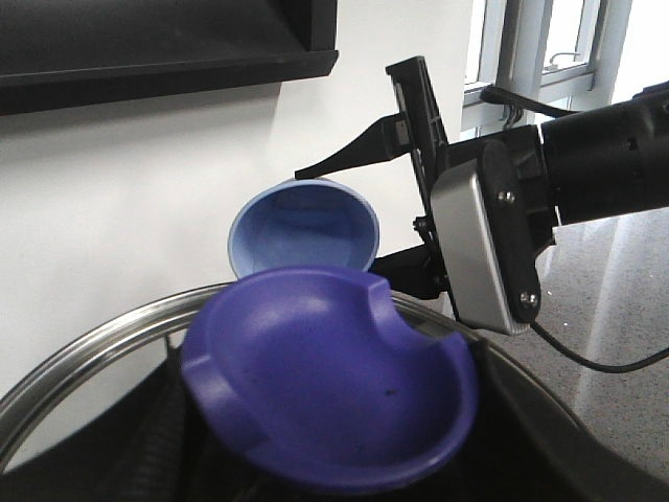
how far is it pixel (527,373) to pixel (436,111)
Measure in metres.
0.181 metres
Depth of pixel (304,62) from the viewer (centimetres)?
44.5 centimetres
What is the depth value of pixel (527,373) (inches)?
5.3 inches
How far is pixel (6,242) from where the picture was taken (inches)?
14.7 inches
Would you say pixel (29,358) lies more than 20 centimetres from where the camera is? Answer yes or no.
Yes
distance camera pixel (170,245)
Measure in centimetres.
47.5 centimetres
